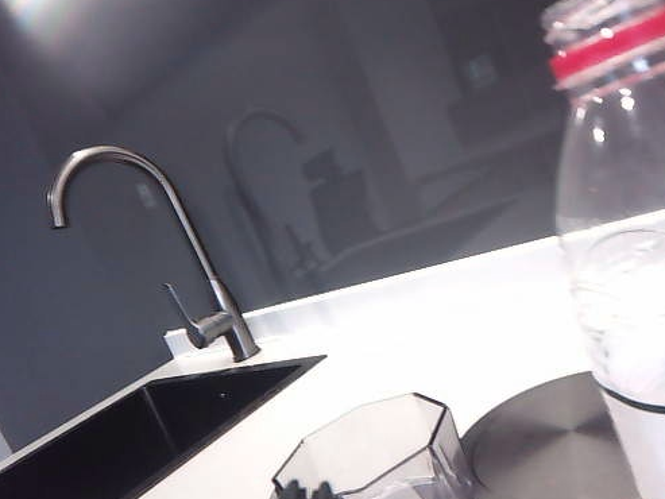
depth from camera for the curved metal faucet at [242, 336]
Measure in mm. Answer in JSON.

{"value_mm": 991}

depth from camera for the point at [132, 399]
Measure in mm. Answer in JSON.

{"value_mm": 1042}

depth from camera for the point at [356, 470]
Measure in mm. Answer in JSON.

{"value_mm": 277}

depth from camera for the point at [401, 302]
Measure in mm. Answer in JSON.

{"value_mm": 815}

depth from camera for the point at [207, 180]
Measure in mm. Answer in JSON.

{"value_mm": 999}

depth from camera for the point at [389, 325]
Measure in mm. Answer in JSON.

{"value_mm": 818}

